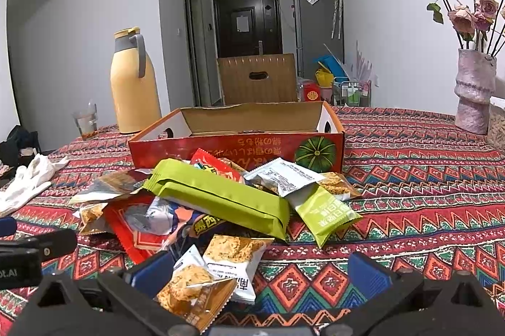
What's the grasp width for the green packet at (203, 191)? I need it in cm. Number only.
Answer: 4.0
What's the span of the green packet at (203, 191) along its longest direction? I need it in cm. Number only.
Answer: 14.6
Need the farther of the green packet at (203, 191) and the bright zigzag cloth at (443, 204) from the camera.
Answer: bright zigzag cloth
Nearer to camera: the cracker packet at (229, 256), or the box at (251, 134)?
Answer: cracker packet
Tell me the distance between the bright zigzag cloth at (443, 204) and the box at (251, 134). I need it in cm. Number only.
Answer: 27.8
